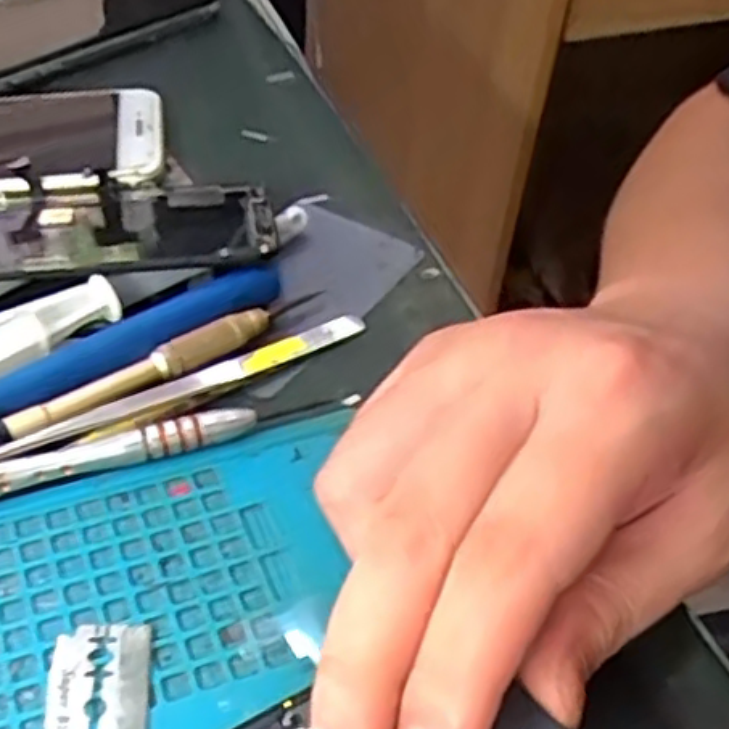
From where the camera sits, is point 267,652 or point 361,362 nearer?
point 267,652

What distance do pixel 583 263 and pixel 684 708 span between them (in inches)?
51.87

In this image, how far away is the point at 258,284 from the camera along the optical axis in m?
0.285

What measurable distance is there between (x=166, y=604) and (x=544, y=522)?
0.308 feet

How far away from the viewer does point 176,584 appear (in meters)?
0.216

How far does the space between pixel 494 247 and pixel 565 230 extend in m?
0.604

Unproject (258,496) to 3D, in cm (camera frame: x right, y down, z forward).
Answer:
(-2.8, 3.5, 23.9)

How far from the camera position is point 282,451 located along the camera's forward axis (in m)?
0.250

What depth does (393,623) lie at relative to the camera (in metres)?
0.173

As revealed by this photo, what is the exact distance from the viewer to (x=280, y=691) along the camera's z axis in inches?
7.74

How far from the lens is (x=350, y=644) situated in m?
0.173

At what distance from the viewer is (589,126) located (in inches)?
54.36

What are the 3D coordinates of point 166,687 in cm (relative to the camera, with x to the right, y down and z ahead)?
(-4.4, 7.3, 19.6)

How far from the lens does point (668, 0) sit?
0.791 metres

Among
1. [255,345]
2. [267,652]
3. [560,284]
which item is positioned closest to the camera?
[267,652]

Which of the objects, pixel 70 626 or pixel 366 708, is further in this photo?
pixel 70 626

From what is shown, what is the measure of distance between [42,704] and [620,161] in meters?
1.375

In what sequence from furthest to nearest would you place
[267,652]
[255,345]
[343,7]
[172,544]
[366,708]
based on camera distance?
[343,7] > [255,345] > [172,544] > [267,652] > [366,708]

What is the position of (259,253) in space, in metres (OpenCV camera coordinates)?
(-0.033, -0.033, 0.286)

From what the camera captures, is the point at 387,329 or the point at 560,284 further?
the point at 560,284

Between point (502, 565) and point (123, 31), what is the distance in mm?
328

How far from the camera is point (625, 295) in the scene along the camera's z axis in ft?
0.885

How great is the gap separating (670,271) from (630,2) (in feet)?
1.835
